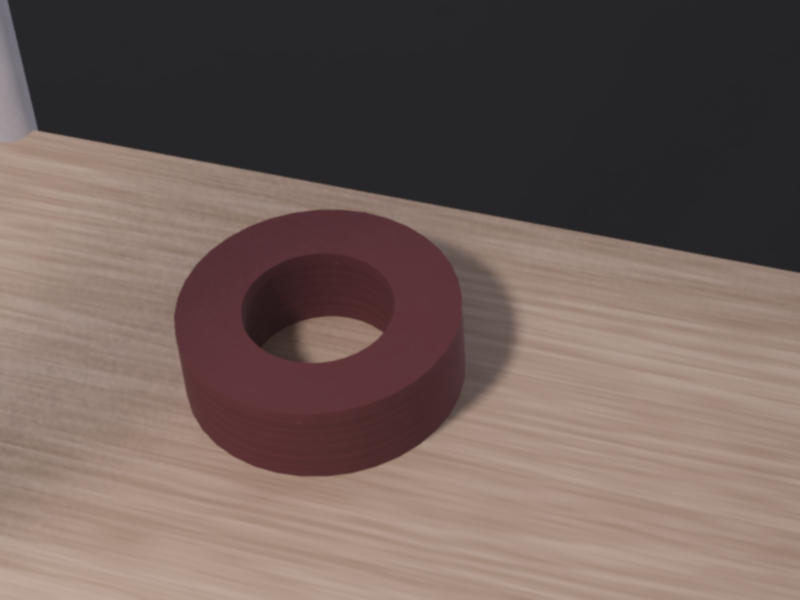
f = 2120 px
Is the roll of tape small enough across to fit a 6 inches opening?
yes
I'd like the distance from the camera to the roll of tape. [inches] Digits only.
16.5
